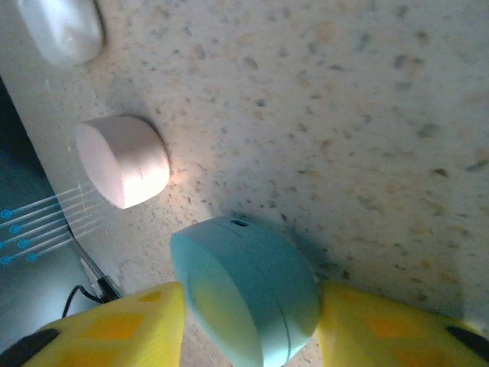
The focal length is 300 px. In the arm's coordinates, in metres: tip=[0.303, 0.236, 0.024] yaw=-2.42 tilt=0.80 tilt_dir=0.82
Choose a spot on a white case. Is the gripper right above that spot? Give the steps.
White case: pixel (62, 31)
Spot straight below the gripper: (250, 297)
Offset right in the image ≈ -0.111 m
Offset up in the image ≈ 0.071 m
Image right, in the arm's axes = (cos(yaw), sin(yaw)) = (cos(-2.42), sin(-2.42)) = (-0.751, -0.661)
Image up, in the arm's axes = (-sin(yaw), cos(yaw)) = (0.661, -0.751)
Move = offset right · image right + offset up · image up = -0.111 · (-0.751, -0.661) + 0.071 · (0.661, -0.751) = (0.130, 0.020) m
Goal = tip + move = (0.303, 0.236) + (0.130, 0.020) = (0.433, 0.256) m
Length of the move = √(0.130² + 0.020²) = 0.132 m
Lined up (within 0.02 m)? 0.132 ≥ 0.02, so no
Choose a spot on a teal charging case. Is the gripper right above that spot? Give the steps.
Teal charging case: pixel (244, 299)
Spot straight below the gripper: (250, 297)
Offset right in the image ≈ 0.009 m
Offset up in the image ≈ 0.015 m
Image right, in the arm's axes = (cos(yaw), sin(yaw)) = (cos(-2.42), sin(-2.42)) = (-0.751, -0.661)
Image up, in the arm's axes = (-sin(yaw), cos(yaw)) = (0.661, -0.751)
Move = offset right · image right + offset up · image up = 0.009 · (-0.751, -0.661) + 0.015 · (0.661, -0.751) = (0.003, -0.017) m
Goal = tip + move = (0.303, 0.236) + (0.003, -0.017) = (0.306, 0.219) m
Length of the move = √(0.003² + (-0.017)²) = 0.017 m
Lined up (within 0.02 m)? 0.017 < 0.02, so yes
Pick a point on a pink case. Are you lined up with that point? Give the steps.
Pink case: pixel (126, 160)
Spot straight below the gripper: (250, 297)
Offset right in the image ≈ -0.069 m
Offset up in the image ≈ 0.025 m
Image right, in the arm's axes = (cos(yaw), sin(yaw)) = (cos(-2.42), sin(-2.42)) = (-0.751, -0.661)
Image up, in the arm's axes = (-sin(yaw), cos(yaw)) = (0.661, -0.751)
Move = offset right · image right + offset up · image up = -0.069 · (-0.751, -0.661) + 0.025 · (0.661, -0.751) = (0.068, 0.027) m
Goal = tip + move = (0.303, 0.236) + (0.068, 0.027) = (0.371, 0.263) m
Length of the move = √(0.068² + 0.027²) = 0.073 m
Lined up (within 0.02 m)? 0.073 ≥ 0.02, so no
